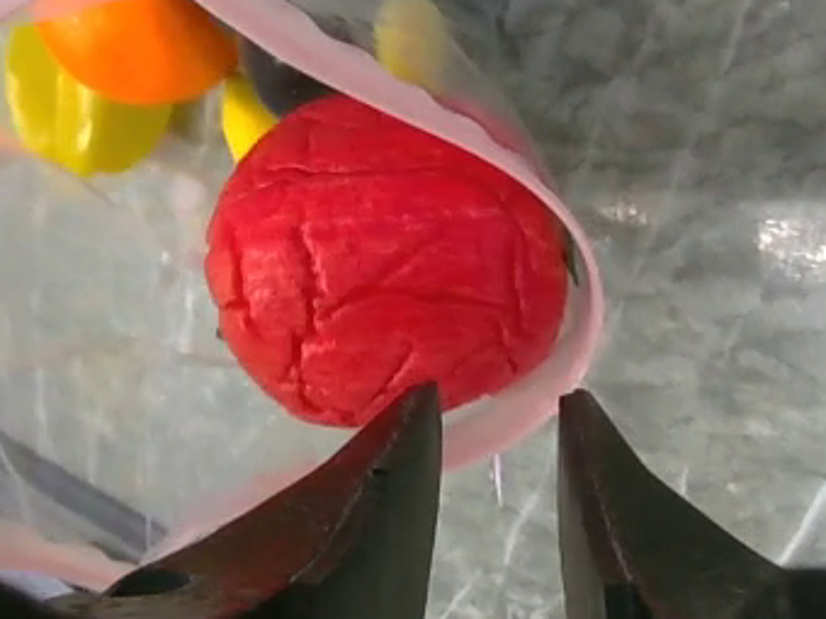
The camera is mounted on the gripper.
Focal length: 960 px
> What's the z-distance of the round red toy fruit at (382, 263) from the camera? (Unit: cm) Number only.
16.3
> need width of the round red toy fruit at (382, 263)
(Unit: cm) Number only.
6.5
